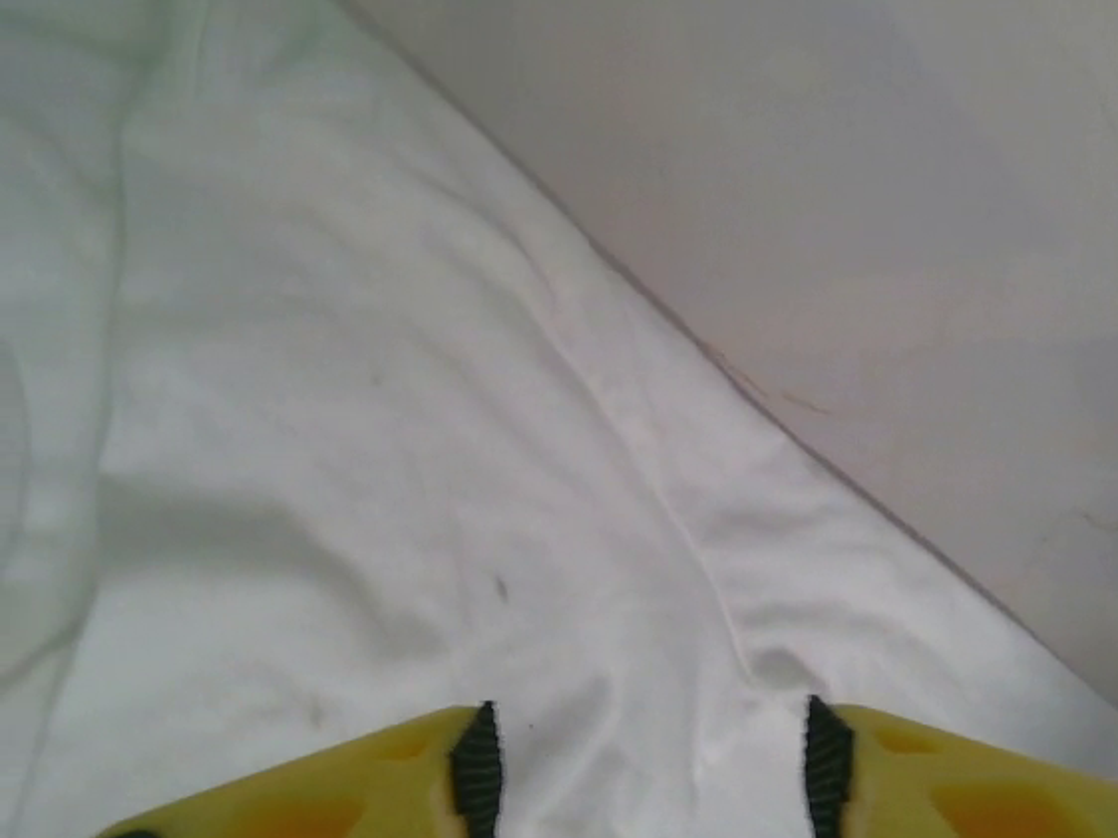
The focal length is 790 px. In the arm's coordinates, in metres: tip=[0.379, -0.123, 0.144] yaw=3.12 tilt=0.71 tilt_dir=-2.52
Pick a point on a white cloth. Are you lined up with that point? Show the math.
White cloth: at (422, 472)
Going straight down, the gripper lands at: (367, 574)
Gap right in the image: about 0.014 m
Gap up in the image: about 0.025 m
Image right, in the arm's axes = (cos(yaw), sin(yaw)) = (cos(3.12), sin(3.12)) = (-1.000, 0.022)
Image up, in the arm's axes = (-sin(yaw), cos(yaw)) = (-0.022, -1.000)
Move = gap right * image right + gap up * image up = 0.014 * (-1.000, 0.022) + 0.025 * (-0.022, -1.000) = (-0.015, -0.025) m
Goal = tip + move = (0.379, -0.123) + (-0.015, -0.025) = (0.364, -0.148) m
Length of the move = sqrt((-0.015)^2 + (-0.025)^2) = 0.029 m
Lined up (within 0.02 m)? 0.029 >= 0.02, so no
